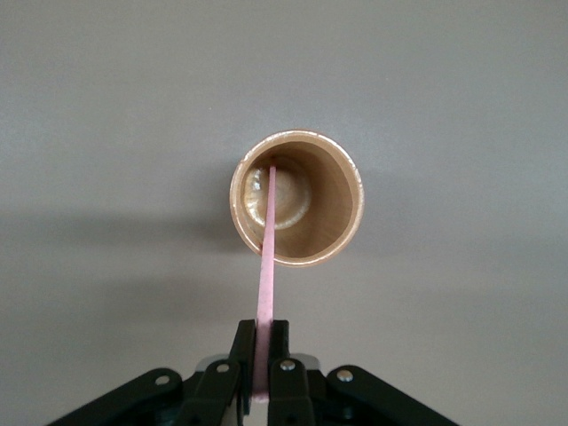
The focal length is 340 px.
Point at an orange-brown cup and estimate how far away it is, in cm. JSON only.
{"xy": [320, 197], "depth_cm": 28.4}
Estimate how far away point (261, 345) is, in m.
0.144
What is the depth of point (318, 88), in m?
0.321
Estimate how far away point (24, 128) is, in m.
0.295
